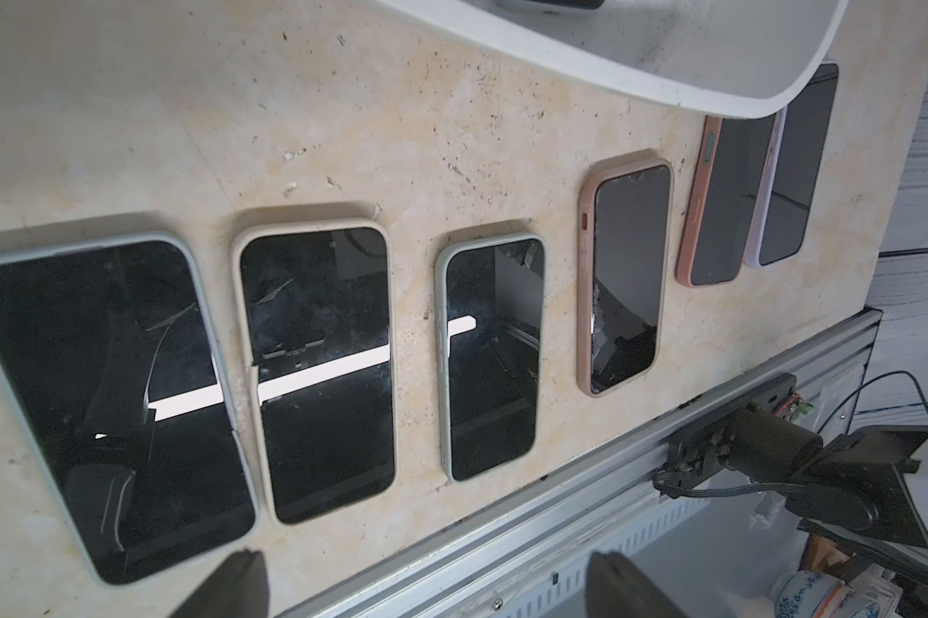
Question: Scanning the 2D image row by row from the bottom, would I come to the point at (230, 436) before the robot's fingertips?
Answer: No

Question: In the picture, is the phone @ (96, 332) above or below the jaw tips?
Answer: Above

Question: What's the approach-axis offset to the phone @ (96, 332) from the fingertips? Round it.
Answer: Roughly 9 centimetres

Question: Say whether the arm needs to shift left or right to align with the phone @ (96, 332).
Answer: Left

